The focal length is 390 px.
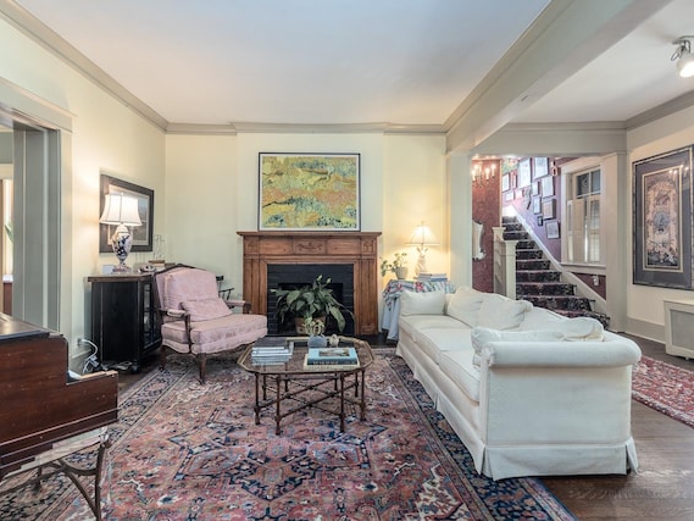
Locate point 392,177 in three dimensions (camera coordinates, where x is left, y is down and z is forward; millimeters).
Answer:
(-634, -1160, 5440)

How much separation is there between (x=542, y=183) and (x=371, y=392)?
6.34 metres

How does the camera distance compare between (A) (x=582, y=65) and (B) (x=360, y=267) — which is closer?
(A) (x=582, y=65)

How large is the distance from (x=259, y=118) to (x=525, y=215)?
601 cm

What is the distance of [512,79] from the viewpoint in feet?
11.3

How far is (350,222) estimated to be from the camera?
530 cm

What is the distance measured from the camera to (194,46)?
131 inches

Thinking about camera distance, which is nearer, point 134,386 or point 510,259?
point 134,386

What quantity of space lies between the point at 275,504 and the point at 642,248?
17.9 ft

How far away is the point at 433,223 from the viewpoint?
5.49 metres

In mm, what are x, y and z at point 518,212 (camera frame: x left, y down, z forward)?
(-3835, -1061, 8631)

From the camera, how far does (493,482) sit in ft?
6.27

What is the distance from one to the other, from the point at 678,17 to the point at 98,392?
4260 millimetres

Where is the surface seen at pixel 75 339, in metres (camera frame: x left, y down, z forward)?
(2.47, 0.72, 3.59)

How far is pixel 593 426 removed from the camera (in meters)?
1.96

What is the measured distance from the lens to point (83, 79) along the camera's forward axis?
3.64 m

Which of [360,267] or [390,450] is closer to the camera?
[390,450]

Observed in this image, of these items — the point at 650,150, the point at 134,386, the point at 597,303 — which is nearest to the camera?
the point at 134,386

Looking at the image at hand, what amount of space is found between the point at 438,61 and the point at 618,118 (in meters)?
3.14

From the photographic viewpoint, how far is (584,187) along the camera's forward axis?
6.52 meters

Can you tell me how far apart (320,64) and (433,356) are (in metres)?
2.79

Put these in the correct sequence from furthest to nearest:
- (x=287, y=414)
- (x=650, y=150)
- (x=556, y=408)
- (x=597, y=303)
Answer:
(x=597, y=303)
(x=650, y=150)
(x=287, y=414)
(x=556, y=408)

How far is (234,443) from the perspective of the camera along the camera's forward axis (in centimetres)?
235
